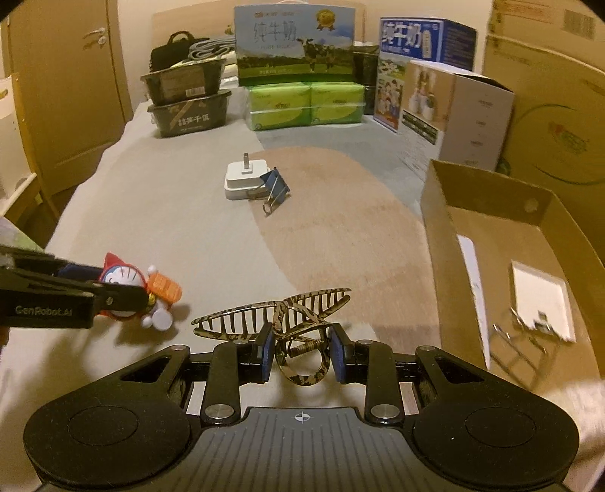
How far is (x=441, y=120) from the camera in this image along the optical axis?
1.052ft

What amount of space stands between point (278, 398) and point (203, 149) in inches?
18.65

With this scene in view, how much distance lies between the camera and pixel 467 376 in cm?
6.8

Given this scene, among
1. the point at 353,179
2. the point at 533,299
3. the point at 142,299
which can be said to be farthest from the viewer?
the point at 353,179

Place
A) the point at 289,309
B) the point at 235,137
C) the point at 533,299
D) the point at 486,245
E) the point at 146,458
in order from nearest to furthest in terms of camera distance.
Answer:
1. the point at 146,458
2. the point at 289,309
3. the point at 533,299
4. the point at 486,245
5. the point at 235,137

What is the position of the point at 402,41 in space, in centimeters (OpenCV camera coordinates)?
(20.8, -45.1, 42.3)

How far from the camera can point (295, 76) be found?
542 millimetres

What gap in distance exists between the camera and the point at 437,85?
0.991 ft

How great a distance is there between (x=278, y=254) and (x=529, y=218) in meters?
0.367

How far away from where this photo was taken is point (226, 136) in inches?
21.20

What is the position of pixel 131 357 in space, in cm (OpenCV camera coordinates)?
(-14.1, 7.9, 19.5)

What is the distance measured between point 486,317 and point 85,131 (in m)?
2.098

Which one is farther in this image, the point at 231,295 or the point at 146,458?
the point at 231,295

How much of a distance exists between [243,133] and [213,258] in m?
0.380

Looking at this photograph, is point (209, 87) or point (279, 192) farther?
point (209, 87)

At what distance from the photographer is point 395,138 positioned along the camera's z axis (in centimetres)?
53.9

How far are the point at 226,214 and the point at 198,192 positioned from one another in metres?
0.080

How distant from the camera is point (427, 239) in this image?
29.8 cm

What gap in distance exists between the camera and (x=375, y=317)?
0.228 m

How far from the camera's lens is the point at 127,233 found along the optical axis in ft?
1.021

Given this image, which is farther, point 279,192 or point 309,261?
point 279,192

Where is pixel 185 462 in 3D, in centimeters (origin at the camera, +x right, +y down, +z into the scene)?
(-2.1, 3.7, 4.0)

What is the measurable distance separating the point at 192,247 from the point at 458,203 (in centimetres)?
34.1
